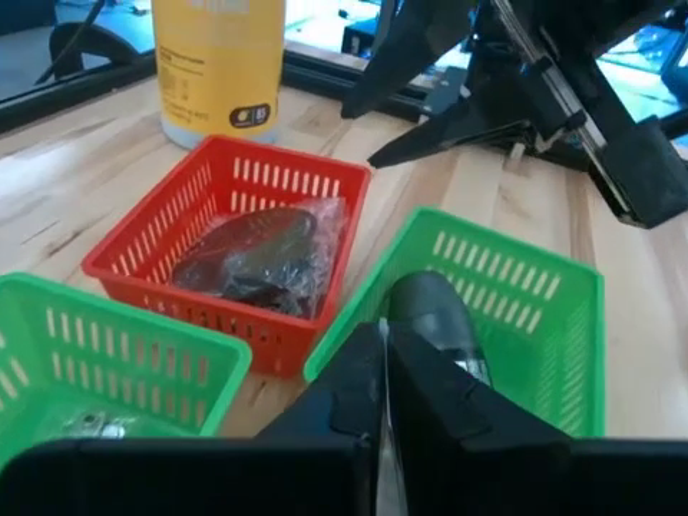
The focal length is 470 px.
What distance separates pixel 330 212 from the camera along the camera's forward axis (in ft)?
0.959

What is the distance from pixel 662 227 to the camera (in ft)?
1.430

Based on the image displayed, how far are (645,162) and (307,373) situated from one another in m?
0.139

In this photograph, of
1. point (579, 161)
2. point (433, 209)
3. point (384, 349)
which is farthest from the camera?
point (579, 161)

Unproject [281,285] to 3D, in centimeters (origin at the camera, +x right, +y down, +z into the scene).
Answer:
(-3.1, 1.4, 22.8)

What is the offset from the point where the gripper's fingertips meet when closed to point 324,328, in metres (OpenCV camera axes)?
(-0.018, 0.010, 0.090)

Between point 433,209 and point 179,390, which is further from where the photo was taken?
point 433,209

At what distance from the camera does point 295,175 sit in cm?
32.0

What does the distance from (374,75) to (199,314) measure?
12.9 centimetres

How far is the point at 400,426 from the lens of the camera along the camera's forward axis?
0.085m

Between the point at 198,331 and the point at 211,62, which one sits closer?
the point at 198,331

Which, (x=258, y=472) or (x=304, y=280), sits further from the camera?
(x=304, y=280)

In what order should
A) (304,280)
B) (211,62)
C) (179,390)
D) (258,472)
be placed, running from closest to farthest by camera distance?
(258,472)
(179,390)
(304,280)
(211,62)

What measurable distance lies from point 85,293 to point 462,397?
174mm

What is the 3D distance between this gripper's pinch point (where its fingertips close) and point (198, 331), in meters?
0.101

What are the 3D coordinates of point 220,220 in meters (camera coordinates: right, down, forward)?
(-0.086, -0.026, 0.324)

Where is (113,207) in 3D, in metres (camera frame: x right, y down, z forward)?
(-0.164, -0.036, 0.331)

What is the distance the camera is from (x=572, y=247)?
1.260 ft

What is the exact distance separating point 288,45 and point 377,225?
440 millimetres

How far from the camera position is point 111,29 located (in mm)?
504

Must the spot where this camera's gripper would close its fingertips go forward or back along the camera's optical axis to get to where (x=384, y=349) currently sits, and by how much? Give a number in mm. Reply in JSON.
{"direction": "back", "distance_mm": 19}

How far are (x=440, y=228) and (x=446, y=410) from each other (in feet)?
0.743

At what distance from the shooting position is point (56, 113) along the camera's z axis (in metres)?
0.425

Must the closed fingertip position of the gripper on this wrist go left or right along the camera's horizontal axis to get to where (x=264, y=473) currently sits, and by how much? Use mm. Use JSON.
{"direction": "left", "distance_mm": 16}

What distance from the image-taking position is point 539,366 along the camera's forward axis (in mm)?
264

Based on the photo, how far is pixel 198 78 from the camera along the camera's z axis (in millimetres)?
368

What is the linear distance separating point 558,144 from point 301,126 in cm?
27.7
